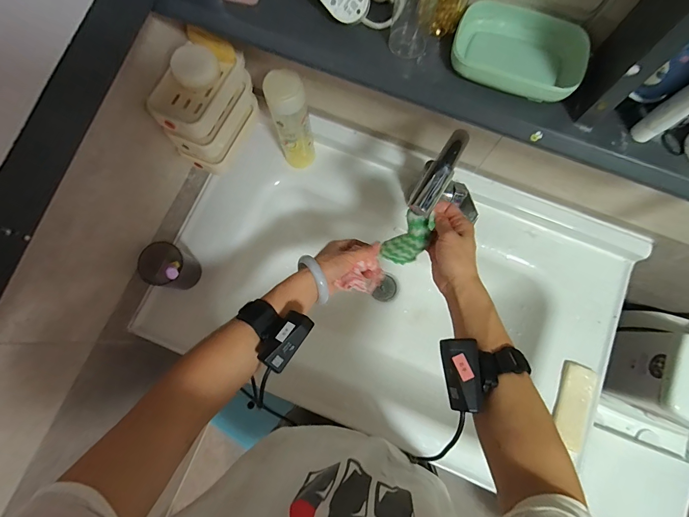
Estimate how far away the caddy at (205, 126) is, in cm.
53.9
